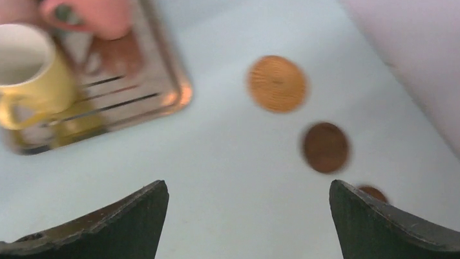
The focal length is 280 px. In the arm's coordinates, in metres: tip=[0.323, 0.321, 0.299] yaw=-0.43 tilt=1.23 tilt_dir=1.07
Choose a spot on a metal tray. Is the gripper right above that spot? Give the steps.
Metal tray: at (135, 86)
Where the gripper would land: (211, 226)
Gap right in the image: about -0.128 m
Gap up in the image: about 0.207 m
Image right, in the arm's axes = (cos(yaw), sin(yaw)) = (cos(-0.43), sin(-0.43)) = (0.909, -0.417)
Image up, in the arm's axes = (-sin(yaw), cos(yaw)) = (0.417, 0.909)
Move = gap right * image right + gap up * image up = -0.128 * (0.909, -0.417) + 0.207 * (0.417, 0.909) = (-0.030, 0.242) m
New position = tip + move = (0.323, 0.321) + (-0.030, 0.242) = (0.293, 0.563) m
Distance to move = sqrt((-0.030)^2 + 0.242^2) = 0.244 m
Lined up (within 0.02 m)? 0.244 >= 0.02, so no
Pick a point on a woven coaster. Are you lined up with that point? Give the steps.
Woven coaster: at (278, 83)
Where the gripper would land: (211, 226)
Gap right in the image: about 0.104 m
Gap up in the image: about 0.239 m
Image right, in the arm's axes = (cos(yaw), sin(yaw)) = (cos(-0.43), sin(-0.43)) = (0.909, -0.417)
Image up, in the arm's axes = (-sin(yaw), cos(yaw)) = (0.417, 0.909)
Move = gap right * image right + gap up * image up = 0.104 * (0.909, -0.417) + 0.239 * (0.417, 0.909) = (0.194, 0.174) m
New position = tip + move = (0.323, 0.321) + (0.194, 0.174) = (0.517, 0.495) m
Distance to move = sqrt(0.194^2 + 0.174^2) = 0.261 m
Lined up (within 0.02 m)? 0.261 >= 0.02, so no
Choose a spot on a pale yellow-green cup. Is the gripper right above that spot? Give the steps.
Pale yellow-green cup: at (19, 65)
Where the gripper would land: (211, 226)
Gap right in the image: about -0.259 m
Gap up in the image: about 0.190 m
Image right, in the arm's axes = (cos(yaw), sin(yaw)) = (cos(-0.43), sin(-0.43)) = (0.909, -0.417)
Image up, in the arm's axes = (-sin(yaw), cos(yaw)) = (0.417, 0.909)
Move = gap right * image right + gap up * image up = -0.259 * (0.909, -0.417) + 0.190 * (0.417, 0.909) = (-0.156, 0.281) m
New position = tip + move = (0.323, 0.321) + (-0.156, 0.281) = (0.167, 0.602) m
Distance to move = sqrt((-0.156)^2 + 0.281^2) = 0.321 m
Lined up (within 0.02 m)? 0.321 >= 0.02, so no
